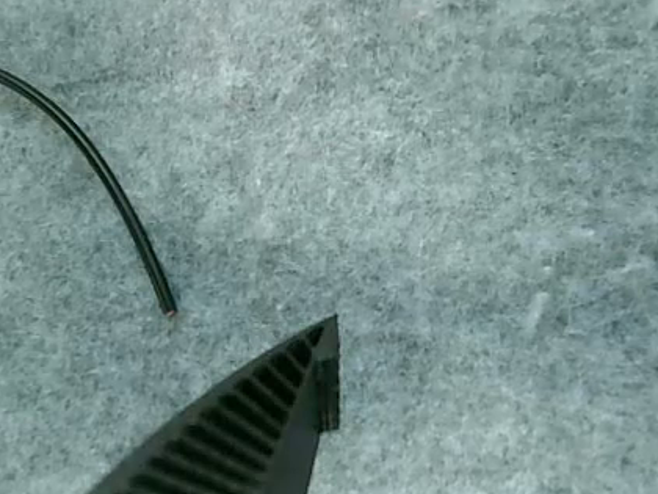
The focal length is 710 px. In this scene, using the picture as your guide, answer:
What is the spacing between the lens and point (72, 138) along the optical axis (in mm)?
179

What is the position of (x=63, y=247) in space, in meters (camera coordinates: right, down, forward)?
(-0.066, 0.000, 0.183)

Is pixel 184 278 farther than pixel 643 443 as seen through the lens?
Yes

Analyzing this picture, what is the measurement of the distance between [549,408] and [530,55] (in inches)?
3.03

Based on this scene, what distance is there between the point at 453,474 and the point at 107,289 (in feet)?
0.31

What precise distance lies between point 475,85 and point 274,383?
8.2 cm

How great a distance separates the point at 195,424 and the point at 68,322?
9.0 cm

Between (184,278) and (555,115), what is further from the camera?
(184,278)

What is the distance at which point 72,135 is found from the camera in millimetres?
179

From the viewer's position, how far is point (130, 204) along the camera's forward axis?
17.8 cm

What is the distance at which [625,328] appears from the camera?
0.14 meters

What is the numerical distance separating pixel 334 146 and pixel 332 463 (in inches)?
2.82

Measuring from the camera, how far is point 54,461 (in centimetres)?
17.8

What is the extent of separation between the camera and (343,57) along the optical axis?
0.17 meters

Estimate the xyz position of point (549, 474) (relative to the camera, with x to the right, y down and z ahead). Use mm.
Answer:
(46, 47, 146)

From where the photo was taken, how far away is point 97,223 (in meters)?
0.18

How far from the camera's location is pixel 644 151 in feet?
0.48

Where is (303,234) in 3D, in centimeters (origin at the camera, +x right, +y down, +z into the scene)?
(-0.6, -0.3, 16.5)

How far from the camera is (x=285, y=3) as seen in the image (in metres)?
0.17
